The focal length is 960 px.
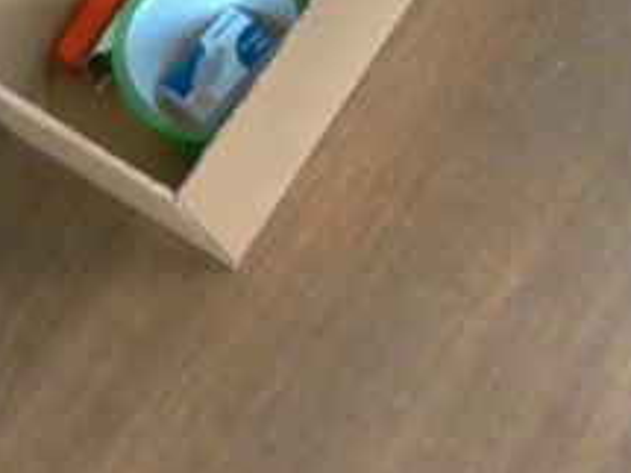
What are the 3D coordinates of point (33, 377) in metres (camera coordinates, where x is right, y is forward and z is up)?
(-0.127, 0.453, -0.065)

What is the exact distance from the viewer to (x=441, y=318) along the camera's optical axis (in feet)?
1.418

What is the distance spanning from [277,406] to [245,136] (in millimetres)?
128

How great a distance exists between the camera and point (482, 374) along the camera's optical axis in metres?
0.423

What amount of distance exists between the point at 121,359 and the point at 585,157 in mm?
235

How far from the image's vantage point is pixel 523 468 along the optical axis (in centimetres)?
41.0

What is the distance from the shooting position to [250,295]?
0.448 m

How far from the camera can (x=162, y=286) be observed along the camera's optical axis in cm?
45.5

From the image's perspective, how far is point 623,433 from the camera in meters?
0.407

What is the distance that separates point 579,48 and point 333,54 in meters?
0.127

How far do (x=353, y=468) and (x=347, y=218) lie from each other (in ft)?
0.378

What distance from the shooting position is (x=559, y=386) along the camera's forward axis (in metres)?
0.417

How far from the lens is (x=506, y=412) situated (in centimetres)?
41.7

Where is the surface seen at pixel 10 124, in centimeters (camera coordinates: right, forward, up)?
(-13.3, 44.7, 4.8)

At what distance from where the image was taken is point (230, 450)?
43.1 centimetres

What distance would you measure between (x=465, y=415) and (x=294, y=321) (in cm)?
8.9

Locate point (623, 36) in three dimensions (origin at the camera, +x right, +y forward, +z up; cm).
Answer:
(15.0, 45.4, 9.7)
